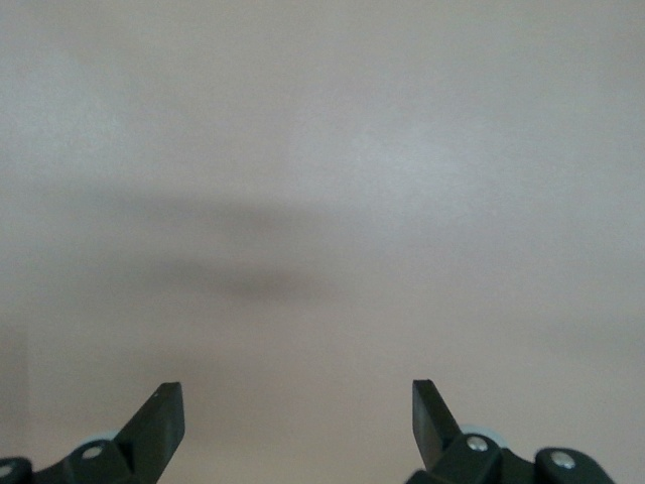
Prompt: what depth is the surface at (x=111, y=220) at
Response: Around 47.9 centimetres.

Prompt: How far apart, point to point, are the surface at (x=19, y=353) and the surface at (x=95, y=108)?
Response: Around 33.6 centimetres.

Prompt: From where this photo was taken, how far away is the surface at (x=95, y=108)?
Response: Around 45.8 centimetres.

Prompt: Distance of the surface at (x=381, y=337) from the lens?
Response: Around 49.2 centimetres.

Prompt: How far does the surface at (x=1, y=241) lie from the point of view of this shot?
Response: Around 48.8 centimetres.

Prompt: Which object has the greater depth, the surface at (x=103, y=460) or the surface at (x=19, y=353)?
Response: The surface at (x=19, y=353).

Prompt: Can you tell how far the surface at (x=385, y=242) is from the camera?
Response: Around 47.2 centimetres.

